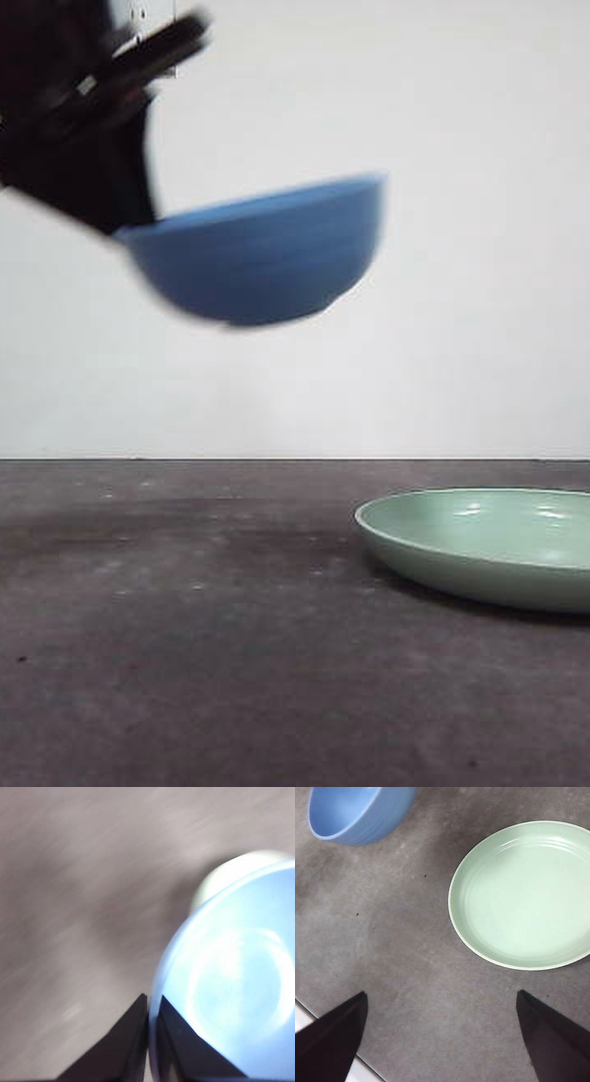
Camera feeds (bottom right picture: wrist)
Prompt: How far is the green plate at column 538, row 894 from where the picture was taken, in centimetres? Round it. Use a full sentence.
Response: Measured from the camera, the green plate at column 538, row 894 is 34 centimetres away.

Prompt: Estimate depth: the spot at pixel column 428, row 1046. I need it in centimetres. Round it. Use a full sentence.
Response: The estimated depth of the spot at pixel column 428, row 1046 from the camera is 32 centimetres.

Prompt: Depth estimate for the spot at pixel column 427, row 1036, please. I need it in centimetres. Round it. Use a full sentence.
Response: From the lens, the spot at pixel column 427, row 1036 is about 33 centimetres away.

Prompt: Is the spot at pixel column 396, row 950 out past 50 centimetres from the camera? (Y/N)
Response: N

